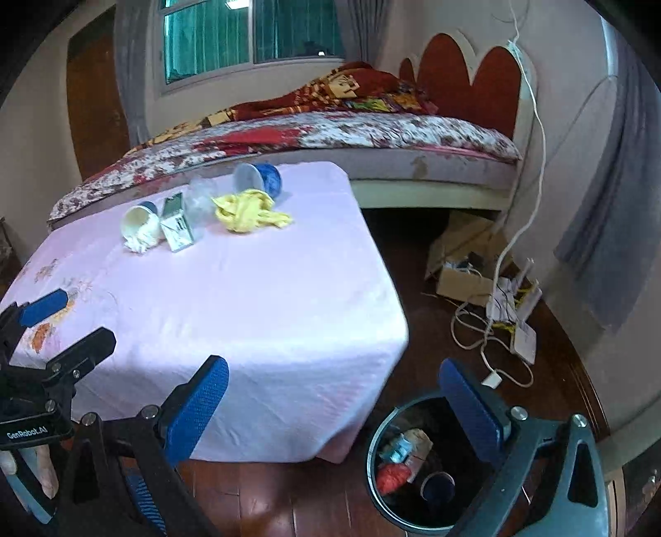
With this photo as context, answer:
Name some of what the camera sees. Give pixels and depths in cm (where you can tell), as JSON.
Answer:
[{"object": "black trash bin", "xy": [374, 455], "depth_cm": 29.8}, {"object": "clear plastic wrapper", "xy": [200, 194]}, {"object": "yellow cloth", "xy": [248, 213], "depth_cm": 33.0}, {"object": "tipped white cup", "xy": [139, 223], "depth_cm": 35.9}, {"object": "pink-covered table", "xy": [256, 298], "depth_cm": 25.6}, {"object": "green-and-white carton", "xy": [177, 225], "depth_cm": 31.6}]

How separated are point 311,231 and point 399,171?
496 mm

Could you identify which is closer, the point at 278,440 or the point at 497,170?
the point at 278,440

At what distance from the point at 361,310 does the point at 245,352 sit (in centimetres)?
11.4

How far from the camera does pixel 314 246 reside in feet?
1.042

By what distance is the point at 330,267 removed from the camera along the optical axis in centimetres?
28.5

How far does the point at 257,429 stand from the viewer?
0.311 metres

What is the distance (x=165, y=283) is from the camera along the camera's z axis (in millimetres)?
281

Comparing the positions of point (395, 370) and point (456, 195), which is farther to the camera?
point (456, 195)

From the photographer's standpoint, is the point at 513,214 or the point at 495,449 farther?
the point at 513,214

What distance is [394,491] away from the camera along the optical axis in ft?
1.290

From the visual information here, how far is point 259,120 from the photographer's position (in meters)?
0.998

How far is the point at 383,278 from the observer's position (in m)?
0.268

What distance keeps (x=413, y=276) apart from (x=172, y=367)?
86.8 centimetres

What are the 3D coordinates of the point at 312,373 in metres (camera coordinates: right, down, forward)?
(-0.019, 0.083, 0.225)

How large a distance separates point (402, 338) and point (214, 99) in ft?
7.324

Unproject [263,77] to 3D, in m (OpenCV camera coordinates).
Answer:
(-0.548, -1.633, 1.445)

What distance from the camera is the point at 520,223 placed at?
2.595 ft
